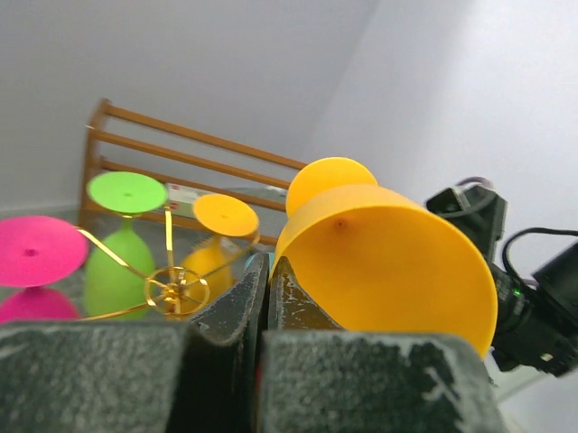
distance camera to pixel (468, 125):
81 cm
pixel (332, 78) range from camera:
100 cm
nearer item, pixel (508, 128) vs pixel (448, 198):
pixel (448, 198)
depth at pixel (515, 105):
74 cm
